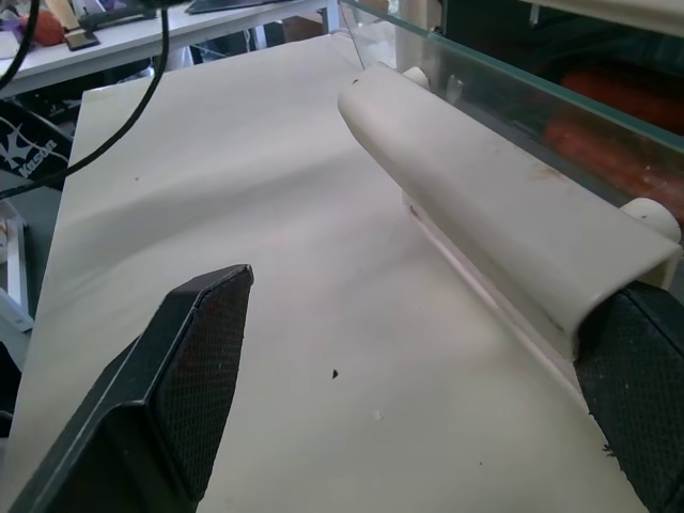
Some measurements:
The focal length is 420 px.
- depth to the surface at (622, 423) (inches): 2.8
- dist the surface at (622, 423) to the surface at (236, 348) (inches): 2.9
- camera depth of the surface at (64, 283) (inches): 13.4
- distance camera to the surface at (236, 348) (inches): 3.5
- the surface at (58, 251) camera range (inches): 14.6
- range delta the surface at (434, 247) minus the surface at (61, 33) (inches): -27.5
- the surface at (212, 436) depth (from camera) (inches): 2.9
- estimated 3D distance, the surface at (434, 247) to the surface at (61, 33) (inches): 45.0
